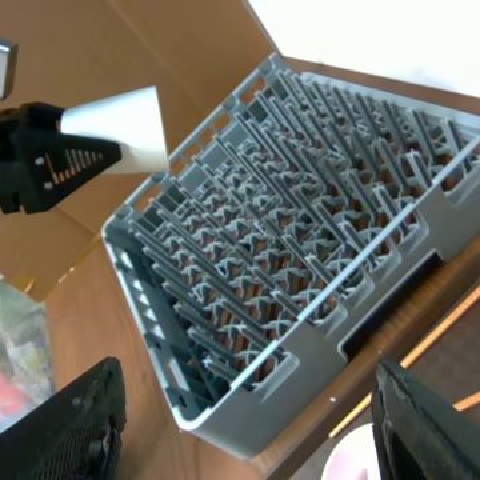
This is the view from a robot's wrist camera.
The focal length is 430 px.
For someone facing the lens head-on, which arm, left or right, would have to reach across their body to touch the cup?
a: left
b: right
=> a
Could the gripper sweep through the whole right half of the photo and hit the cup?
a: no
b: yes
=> a
